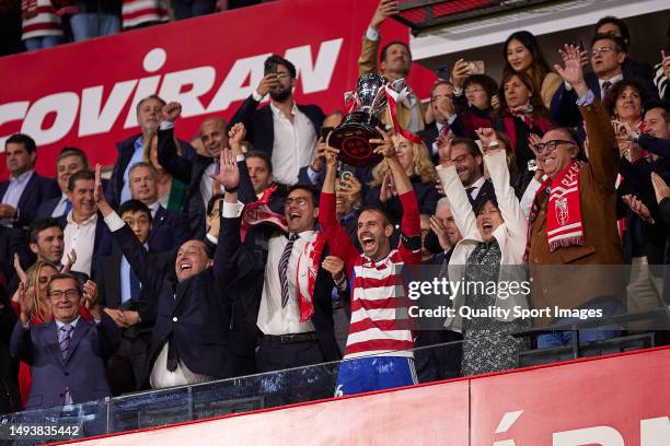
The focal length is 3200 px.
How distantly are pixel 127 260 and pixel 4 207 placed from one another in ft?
13.7

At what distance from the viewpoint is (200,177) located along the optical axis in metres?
21.2

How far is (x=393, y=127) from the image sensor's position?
54.8 ft

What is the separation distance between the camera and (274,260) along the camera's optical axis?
17141 mm

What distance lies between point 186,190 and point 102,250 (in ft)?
3.47

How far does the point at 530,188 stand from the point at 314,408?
2.46 metres

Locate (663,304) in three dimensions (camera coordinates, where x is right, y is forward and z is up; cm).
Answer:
(134, 1305, -33)

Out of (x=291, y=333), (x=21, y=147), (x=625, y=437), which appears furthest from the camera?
(x=21, y=147)

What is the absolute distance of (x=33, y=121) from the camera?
1065 inches

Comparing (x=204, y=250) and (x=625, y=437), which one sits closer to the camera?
(x=625, y=437)

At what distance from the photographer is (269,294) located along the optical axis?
55.6ft

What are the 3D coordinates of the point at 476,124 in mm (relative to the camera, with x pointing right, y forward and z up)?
(830, 18734, 580)

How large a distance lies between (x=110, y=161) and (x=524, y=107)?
7998 mm

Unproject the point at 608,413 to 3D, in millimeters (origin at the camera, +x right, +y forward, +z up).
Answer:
(1113, 13031, -778)

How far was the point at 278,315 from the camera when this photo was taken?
1672 cm

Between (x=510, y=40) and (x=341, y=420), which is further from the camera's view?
(x=510, y=40)

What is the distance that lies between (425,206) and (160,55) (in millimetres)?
8019

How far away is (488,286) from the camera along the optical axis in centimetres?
1461

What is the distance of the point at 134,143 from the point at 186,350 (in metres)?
5.89

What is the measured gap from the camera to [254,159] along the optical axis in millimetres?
19203

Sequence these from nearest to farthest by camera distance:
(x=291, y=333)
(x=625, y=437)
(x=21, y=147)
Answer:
1. (x=625, y=437)
2. (x=291, y=333)
3. (x=21, y=147)

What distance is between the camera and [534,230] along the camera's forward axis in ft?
49.4

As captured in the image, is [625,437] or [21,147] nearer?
[625,437]
